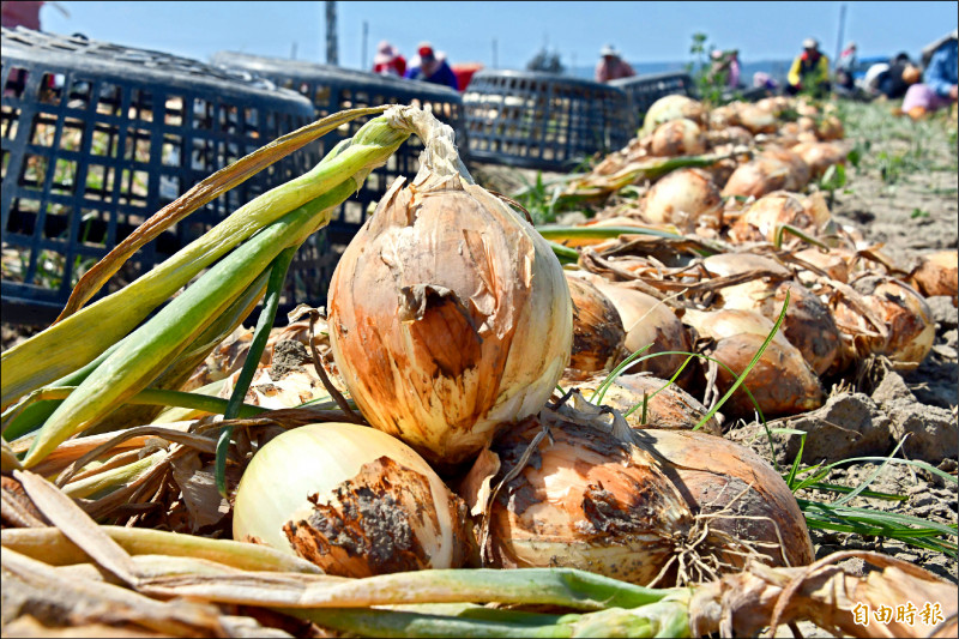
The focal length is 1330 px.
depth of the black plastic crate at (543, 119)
13 ft.

